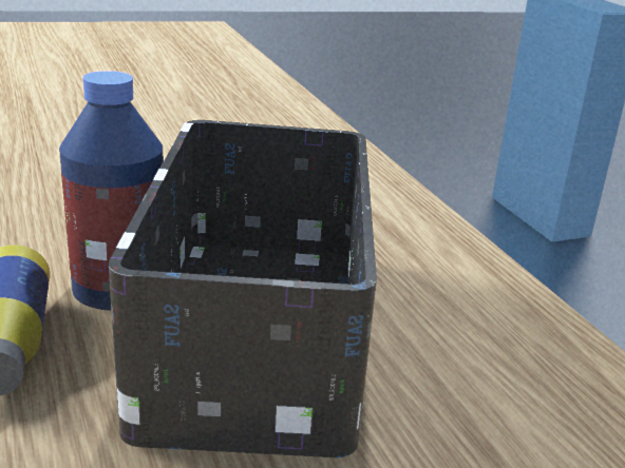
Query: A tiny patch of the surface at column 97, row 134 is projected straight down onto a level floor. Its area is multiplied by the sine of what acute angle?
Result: About 33°.
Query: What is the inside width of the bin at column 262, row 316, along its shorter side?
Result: About 12cm.
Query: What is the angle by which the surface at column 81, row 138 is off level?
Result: About 57°.
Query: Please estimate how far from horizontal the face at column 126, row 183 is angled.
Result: About 89°.
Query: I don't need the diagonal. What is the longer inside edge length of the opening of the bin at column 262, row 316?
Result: About 22cm.
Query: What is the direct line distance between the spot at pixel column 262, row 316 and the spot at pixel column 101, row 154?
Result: About 18cm.
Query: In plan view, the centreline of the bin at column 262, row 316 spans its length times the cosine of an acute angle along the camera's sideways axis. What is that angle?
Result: About 88°.
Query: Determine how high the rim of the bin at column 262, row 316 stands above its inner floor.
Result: About 10cm.
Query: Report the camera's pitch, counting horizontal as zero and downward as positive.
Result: About 26°.
